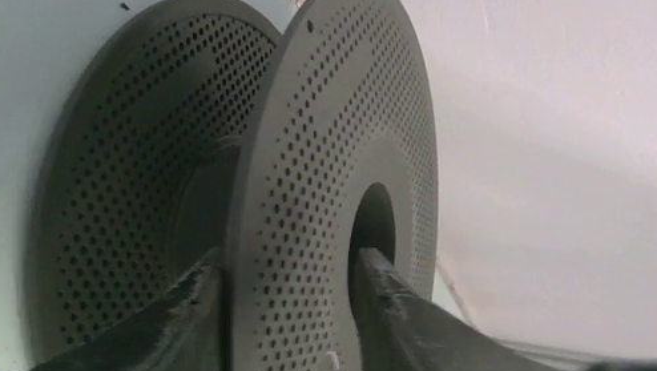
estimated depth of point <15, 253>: 15 centimetres.
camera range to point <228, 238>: 12 centimetres.
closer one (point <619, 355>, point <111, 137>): Point <111, 137>.
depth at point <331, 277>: 17 centimetres.
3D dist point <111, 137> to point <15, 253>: 4 centimetres.
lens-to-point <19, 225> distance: 15 centimetres.
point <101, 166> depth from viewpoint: 17 centimetres.
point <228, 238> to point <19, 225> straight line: 6 centimetres.
